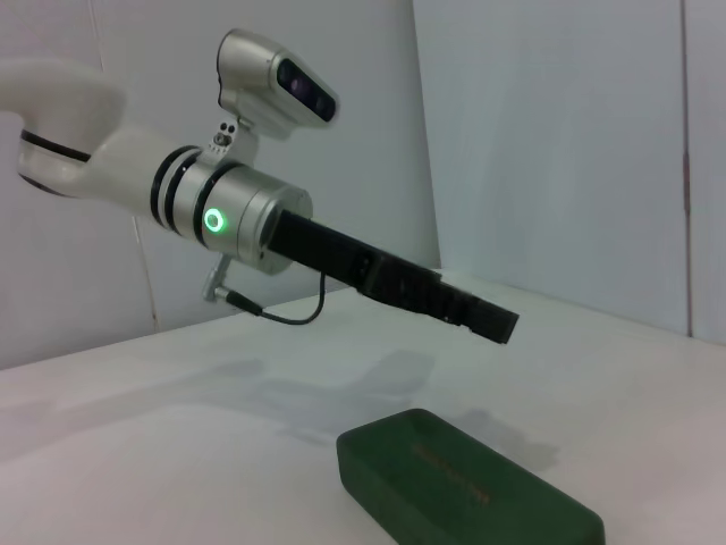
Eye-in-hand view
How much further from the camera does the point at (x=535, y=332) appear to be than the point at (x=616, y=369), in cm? 11.0cm.
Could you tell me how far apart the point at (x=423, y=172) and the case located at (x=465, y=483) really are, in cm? 63.5cm.
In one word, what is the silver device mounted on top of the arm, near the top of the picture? Camera
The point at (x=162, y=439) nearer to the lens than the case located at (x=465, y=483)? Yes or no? No.
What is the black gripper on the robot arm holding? The gripper isn't holding anything.
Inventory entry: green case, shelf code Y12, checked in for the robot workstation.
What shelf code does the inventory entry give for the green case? The shelf code given is Y12.
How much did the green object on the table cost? Can't tell from the photo.
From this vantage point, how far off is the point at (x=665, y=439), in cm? 46.4cm.
